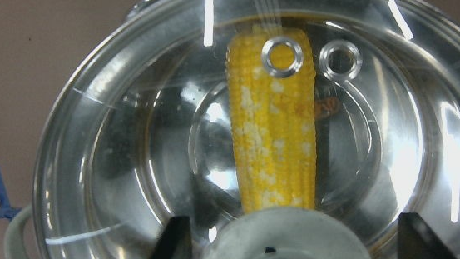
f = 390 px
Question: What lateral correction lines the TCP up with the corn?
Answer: left by 0.7 centimetres

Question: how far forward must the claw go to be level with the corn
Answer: 5.1 centimetres

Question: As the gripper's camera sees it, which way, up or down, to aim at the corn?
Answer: up

